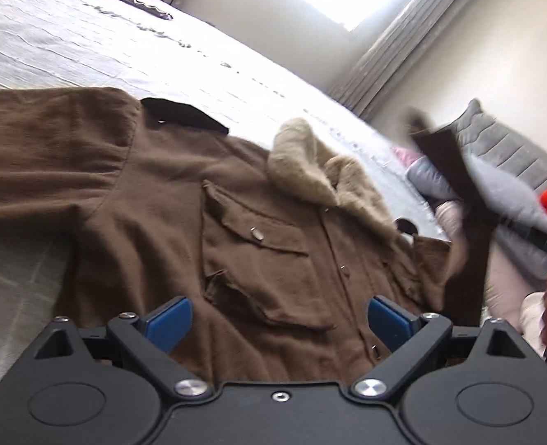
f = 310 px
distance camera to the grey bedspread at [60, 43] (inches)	13.7
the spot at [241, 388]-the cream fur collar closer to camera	spot at [241, 388]
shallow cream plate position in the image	not in frame
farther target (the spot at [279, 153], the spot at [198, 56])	spot at [198, 56]
